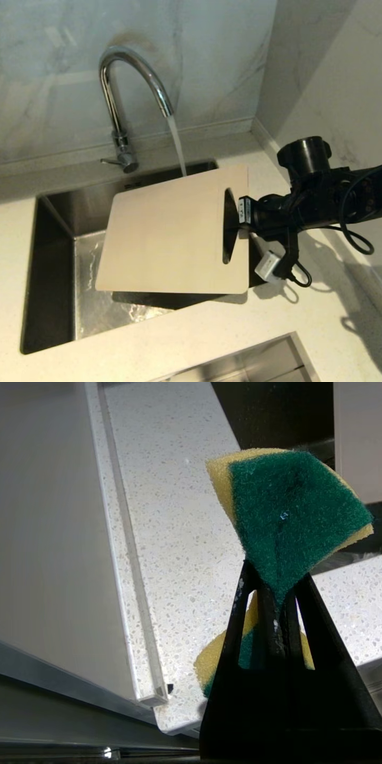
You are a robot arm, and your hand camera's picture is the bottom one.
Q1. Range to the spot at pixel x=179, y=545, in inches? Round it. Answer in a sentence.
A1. Its depth is about 15 inches.

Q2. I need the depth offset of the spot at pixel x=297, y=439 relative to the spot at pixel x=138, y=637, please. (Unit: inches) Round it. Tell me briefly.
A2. 15 inches farther.

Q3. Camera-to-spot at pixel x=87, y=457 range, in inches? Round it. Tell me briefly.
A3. Looks like 17 inches.

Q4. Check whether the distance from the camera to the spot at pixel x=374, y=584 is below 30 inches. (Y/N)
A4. Y.

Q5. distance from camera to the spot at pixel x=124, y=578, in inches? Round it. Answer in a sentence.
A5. The depth is 14 inches.

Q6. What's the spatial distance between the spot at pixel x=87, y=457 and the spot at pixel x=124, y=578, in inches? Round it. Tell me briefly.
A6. About 6 inches.

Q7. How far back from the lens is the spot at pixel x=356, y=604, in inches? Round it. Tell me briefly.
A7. 12 inches from the camera.

